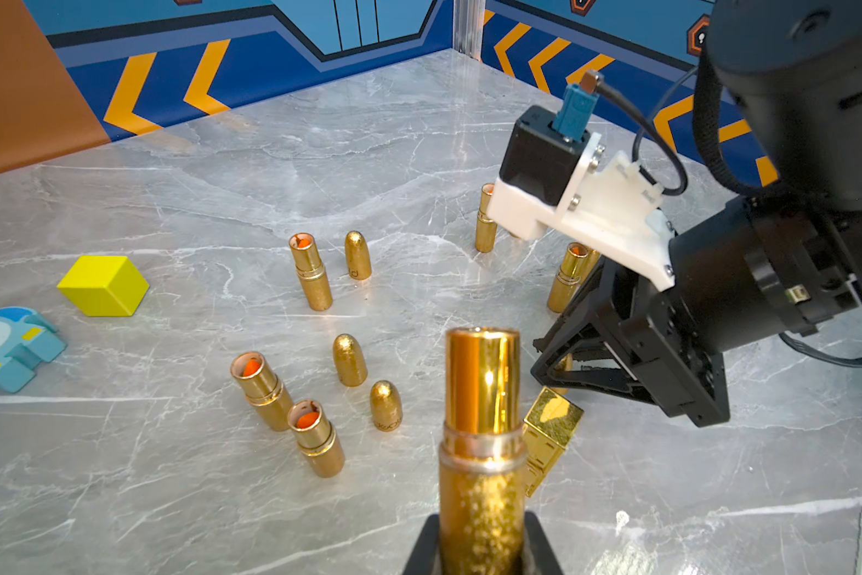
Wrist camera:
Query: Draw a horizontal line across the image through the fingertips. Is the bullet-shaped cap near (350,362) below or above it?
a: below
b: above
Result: b
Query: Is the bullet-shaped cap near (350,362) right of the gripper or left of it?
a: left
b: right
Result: a
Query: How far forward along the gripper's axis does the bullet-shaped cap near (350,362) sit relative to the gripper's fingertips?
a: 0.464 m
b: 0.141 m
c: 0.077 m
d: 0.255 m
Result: b
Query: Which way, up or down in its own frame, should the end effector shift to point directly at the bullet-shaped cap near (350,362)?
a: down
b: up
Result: a
